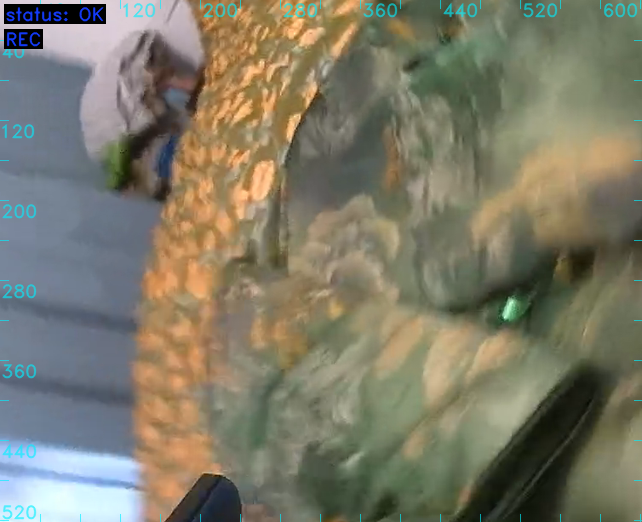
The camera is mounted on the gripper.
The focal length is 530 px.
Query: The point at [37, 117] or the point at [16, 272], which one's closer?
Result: the point at [16, 272]
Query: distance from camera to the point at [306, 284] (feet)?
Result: 1.1 feet
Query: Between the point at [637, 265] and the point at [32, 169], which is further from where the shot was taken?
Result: the point at [32, 169]
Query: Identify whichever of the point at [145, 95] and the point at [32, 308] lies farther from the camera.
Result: the point at [145, 95]
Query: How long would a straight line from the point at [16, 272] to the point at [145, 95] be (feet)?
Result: 2.9 feet
